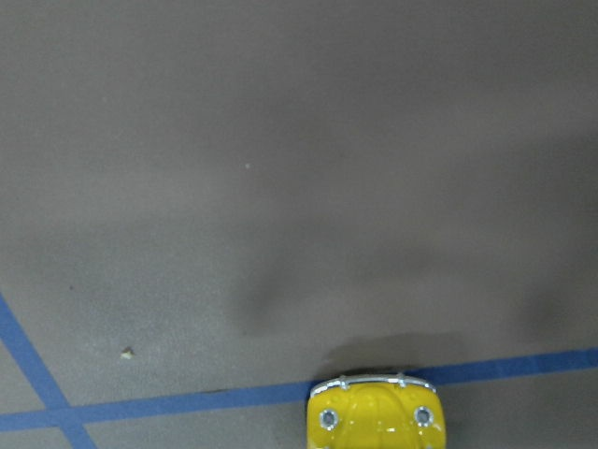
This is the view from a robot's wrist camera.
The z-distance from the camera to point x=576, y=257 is 14 cm.
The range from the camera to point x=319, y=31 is 11 cm.
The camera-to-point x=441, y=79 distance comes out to 11 cm.
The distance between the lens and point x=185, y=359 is 16 cm.
